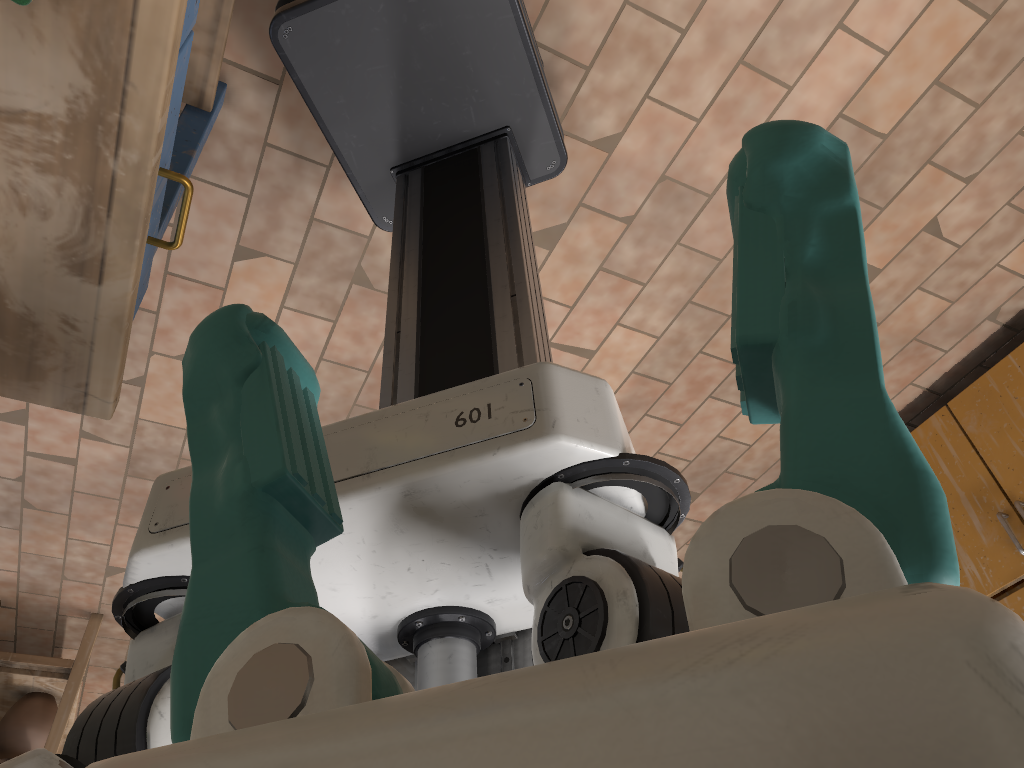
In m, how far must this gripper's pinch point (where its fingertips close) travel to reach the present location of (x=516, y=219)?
1.057

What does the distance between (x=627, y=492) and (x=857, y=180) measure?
1.530 m

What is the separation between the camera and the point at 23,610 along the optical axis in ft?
9.395

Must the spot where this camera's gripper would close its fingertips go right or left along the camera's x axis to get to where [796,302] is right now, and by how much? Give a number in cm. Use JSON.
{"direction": "right", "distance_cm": 3.4}

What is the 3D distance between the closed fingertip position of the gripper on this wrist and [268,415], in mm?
43

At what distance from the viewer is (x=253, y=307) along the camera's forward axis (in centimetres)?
190.4

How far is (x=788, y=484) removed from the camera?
0.238 ft

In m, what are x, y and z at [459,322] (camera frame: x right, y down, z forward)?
(-0.073, -0.085, 1.028)

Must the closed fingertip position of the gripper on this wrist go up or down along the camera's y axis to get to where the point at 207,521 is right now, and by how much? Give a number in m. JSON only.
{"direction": "down", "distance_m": 0.036}

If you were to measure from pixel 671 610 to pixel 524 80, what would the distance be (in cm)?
107.4

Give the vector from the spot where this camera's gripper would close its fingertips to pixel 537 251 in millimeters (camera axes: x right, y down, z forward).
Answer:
(65, -310, 1721)

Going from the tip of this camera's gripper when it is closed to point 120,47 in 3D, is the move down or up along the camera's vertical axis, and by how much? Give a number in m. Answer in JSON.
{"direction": "up", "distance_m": 0.269}

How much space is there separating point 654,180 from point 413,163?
623 millimetres

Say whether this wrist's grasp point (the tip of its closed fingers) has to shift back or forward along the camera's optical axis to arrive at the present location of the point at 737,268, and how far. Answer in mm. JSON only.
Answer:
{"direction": "back", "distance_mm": 29}

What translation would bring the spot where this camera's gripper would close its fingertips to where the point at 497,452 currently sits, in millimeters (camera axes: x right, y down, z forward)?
(-8, 65, 385)

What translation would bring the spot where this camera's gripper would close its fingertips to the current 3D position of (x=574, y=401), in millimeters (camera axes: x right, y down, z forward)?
(47, 31, 410)

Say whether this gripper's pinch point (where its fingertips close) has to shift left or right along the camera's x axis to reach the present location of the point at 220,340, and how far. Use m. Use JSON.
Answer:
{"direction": "left", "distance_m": 0.043}

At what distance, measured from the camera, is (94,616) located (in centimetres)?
290.3

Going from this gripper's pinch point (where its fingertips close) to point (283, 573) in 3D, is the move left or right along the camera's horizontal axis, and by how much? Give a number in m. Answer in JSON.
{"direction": "left", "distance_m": 0.026}

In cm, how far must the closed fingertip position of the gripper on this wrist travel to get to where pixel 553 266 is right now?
178.2
